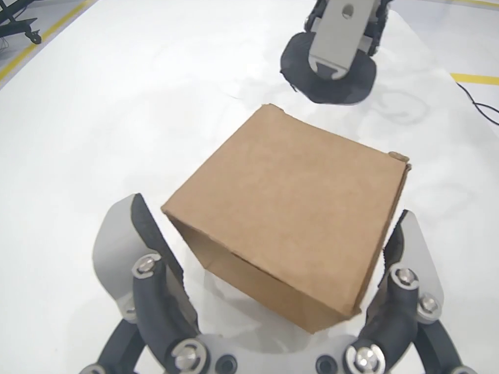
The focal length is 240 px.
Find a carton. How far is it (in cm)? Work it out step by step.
Position in the image: (290, 214)
Endpoints: (188, 178), (379, 253)
Apparent size = √((379 - 188)² + (253 - 178)²) = 205 px
Real size ≈ 8.1 cm
Depth = focal length · real size / apparent size = 240 · 8.1 / 205 = 9.5 cm
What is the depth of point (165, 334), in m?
0.062
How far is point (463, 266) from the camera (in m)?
0.171
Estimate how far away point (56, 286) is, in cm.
14.8
